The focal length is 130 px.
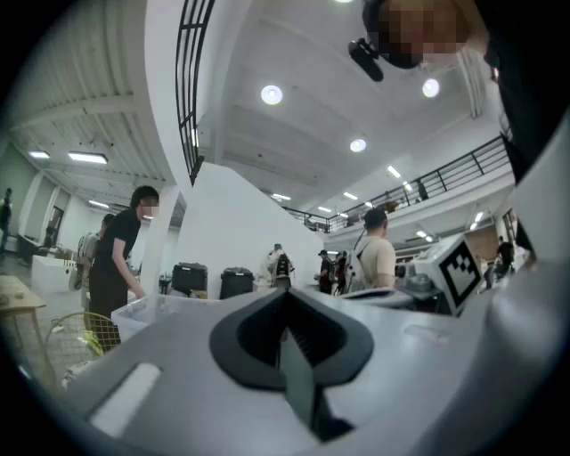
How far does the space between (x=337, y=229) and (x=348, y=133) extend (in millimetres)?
4842

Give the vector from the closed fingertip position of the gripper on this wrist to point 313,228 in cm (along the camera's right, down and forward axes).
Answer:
(135.6, 20.0, 648.4)

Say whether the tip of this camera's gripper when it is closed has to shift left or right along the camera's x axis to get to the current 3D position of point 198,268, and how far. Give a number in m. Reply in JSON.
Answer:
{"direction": "left", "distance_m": 1.476}

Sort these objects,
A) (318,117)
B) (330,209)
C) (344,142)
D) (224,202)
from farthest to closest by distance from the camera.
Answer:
1. (330,209)
2. (344,142)
3. (318,117)
4. (224,202)

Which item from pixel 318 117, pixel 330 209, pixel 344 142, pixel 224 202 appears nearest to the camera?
pixel 224 202

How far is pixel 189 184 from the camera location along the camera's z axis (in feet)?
8.480

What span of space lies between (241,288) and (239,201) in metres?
2.192

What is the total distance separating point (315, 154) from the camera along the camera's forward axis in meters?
5.985

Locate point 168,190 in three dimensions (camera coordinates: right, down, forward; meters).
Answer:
(-2.053, -0.580, 1.868)

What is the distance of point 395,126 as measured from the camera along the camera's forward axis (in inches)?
145.92

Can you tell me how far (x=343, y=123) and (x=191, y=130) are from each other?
5139 millimetres

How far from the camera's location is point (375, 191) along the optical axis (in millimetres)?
7860

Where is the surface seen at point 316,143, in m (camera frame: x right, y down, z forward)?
(1.345, -3.567, 5.433)

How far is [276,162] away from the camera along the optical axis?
657.3 cm

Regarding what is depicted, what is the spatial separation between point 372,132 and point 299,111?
306.5 centimetres

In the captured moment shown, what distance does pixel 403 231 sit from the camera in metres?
4.507

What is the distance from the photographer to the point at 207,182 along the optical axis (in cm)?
314.8

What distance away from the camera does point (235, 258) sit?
296.0 centimetres

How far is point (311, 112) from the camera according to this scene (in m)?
4.120

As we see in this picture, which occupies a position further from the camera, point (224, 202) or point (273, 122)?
point (273, 122)

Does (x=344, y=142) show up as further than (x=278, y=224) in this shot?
Yes

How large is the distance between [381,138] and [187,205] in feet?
24.055

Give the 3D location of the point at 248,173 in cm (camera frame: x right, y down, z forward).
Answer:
(-222.3, -290.2, 733.7)

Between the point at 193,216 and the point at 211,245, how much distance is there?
0.793 m

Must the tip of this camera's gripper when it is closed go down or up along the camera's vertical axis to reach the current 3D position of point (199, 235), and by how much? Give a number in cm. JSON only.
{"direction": "down", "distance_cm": 22.2}

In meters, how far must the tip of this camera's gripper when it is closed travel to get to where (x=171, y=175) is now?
2.587

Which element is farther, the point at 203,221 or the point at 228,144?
the point at 228,144
